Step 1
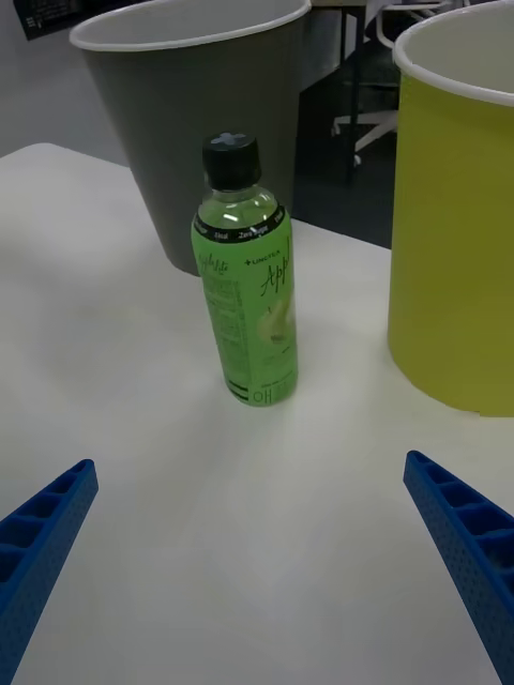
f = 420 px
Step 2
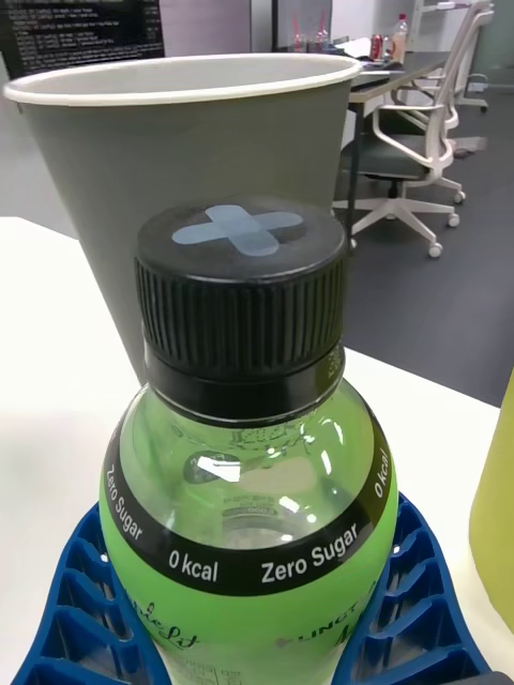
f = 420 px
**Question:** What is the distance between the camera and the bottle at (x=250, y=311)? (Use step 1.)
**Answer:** 27.0 cm.

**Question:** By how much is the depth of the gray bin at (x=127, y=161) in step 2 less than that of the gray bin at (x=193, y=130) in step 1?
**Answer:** 14.5 cm.

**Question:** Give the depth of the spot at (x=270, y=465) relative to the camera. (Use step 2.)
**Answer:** 7.9 cm.

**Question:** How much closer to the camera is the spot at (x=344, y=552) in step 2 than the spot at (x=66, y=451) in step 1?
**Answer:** 26.1 cm.

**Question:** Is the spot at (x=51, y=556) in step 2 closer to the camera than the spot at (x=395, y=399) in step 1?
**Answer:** Yes.

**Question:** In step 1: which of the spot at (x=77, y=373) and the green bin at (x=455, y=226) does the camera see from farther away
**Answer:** The spot at (x=77, y=373).

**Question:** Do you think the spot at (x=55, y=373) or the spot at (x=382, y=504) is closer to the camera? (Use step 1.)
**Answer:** The spot at (x=382, y=504).

